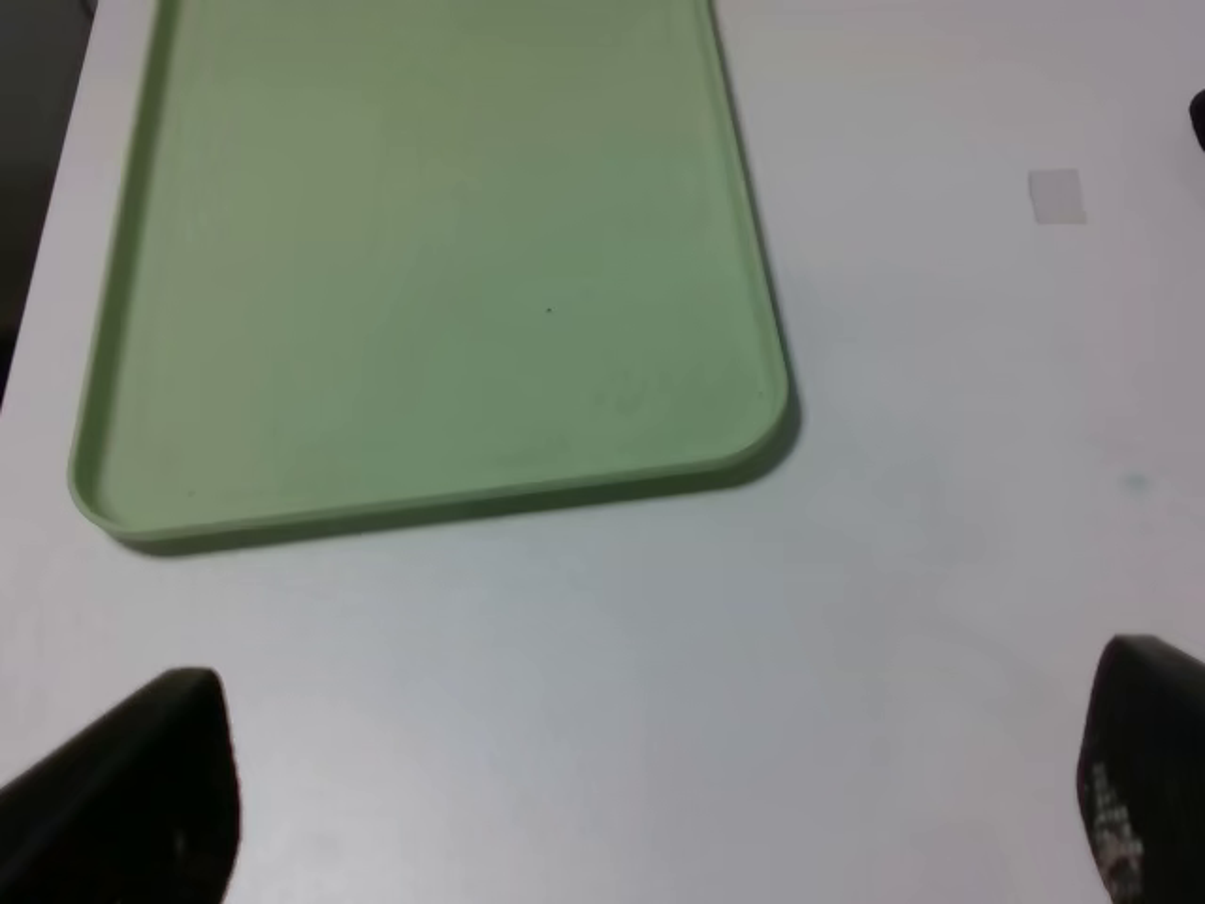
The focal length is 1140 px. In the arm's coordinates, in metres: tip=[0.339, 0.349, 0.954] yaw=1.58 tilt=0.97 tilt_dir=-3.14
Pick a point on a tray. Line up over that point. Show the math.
Tray: pixel (437, 255)
Where the gripper would land: below the image
Offset right in the image ≈ -0.070 m
Offset up in the image ≈ 0.272 m
Image right, in the arm's axes = (cos(yaw), sin(yaw)) = (cos(1.58), sin(1.58)) = (-0.009, 1.000)
Image up, in the arm's axes = (-sin(yaw), cos(yaw)) = (-1.000, -0.009)
Move = offset right × image right + offset up × image up = -0.070 × (-0.009, 1.000) + 0.272 × (-1.000, -0.009) = (-0.271, -0.072) m
Goal = tip + move = (0.339, 0.349) + (-0.271, -0.072) = (0.068, 0.277) m
Distance to move = √((-0.271)² + (-0.072)²) = 0.280 m
Lined up before the move (within 0.02 m)? 0.280 ≥ 0.02, so no
